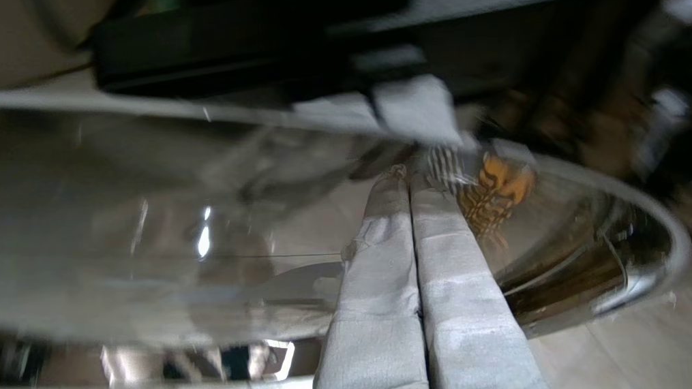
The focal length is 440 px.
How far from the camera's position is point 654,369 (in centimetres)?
102.8

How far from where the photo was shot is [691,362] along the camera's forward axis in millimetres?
1074

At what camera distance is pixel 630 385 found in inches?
39.12

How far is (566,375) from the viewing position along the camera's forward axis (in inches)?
37.85

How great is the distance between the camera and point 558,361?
97.1 centimetres

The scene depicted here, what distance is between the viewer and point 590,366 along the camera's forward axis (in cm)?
98.9
